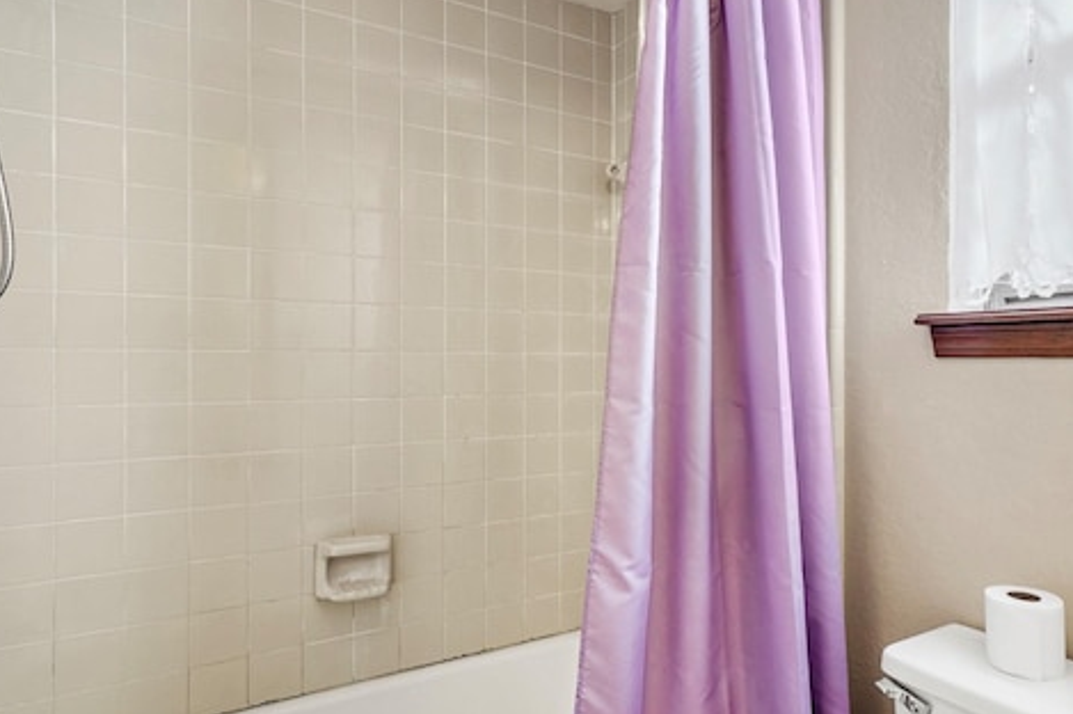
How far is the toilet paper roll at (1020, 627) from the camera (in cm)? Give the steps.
Endpoints: (1024, 587), (1025, 679)
True span ≈ 11.8 cm
Apparent span = √((1025 - 1024)² + (679 - 587)²) = 92 px
Focal length ≈ 760 px
Distance = focal length · true span / apparent span = 760 · 11.8 / 92 = 97.5 cm
